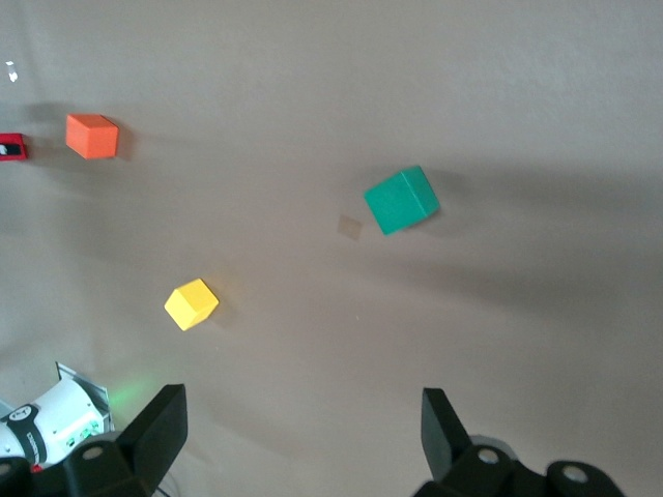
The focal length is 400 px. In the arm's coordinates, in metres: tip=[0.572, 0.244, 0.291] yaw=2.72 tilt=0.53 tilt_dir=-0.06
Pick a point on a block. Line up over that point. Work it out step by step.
Block: at (404, 199)
Where the gripper would land: (458, 233)
Gap right in the picture ≈ -0.042 m
Gap up in the picture ≈ 0.040 m
Picture right, in the arm's axes = (cos(yaw), sin(yaw)) = (cos(2.72), sin(2.72)) = (-0.912, 0.409)
Picture up, in the arm's axes = (-sin(yaw), cos(yaw)) = (-0.409, -0.912)
Move = gap right × picture right + gap up × picture up = -0.042 × (-0.912, 0.409) + 0.040 × (-0.409, -0.912) = (0.022, -0.054) m
Goal = tip + move = (0.572, 0.244) + (0.022, -0.054) = (0.594, 0.190) m
Length of the move = √(0.022² + (-0.054)²) = 0.058 m
Lined up to begin with (within 0.02 m)? 0.058 ≥ 0.02, so no
